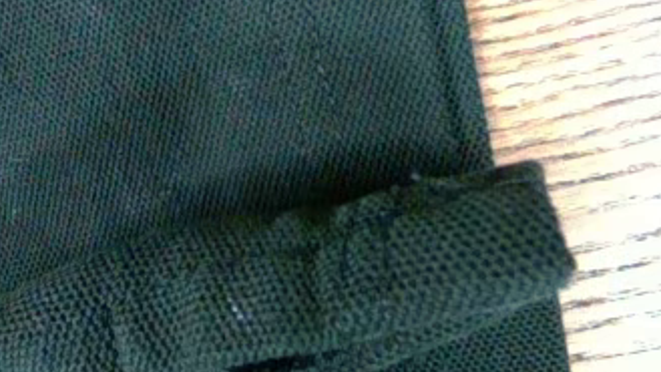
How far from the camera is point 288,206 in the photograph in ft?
0.29

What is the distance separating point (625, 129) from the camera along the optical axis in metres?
0.09

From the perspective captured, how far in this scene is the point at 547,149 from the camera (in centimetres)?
8.8

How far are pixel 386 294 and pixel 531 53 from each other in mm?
35

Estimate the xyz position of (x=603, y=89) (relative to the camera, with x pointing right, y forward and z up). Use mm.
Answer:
(34, 86, 12)

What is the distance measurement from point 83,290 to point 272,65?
4.1 cm

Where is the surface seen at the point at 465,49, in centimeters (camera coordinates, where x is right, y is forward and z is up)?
(1.6, 8.2, 1.7)

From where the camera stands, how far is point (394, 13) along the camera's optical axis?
8.1cm

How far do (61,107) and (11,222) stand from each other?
0.02 metres

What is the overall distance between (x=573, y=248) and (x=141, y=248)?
0.06 m

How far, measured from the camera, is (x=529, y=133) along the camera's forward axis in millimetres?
87

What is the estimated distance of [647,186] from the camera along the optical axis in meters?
0.09

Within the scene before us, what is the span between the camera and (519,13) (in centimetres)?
8.3

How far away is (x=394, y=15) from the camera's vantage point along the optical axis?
0.266 ft

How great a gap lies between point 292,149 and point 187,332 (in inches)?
1.09

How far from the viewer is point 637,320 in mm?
94

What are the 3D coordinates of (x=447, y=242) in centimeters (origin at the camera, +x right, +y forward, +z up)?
(1.3, 7.9, -0.6)

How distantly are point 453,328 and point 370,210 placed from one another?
0.02 m
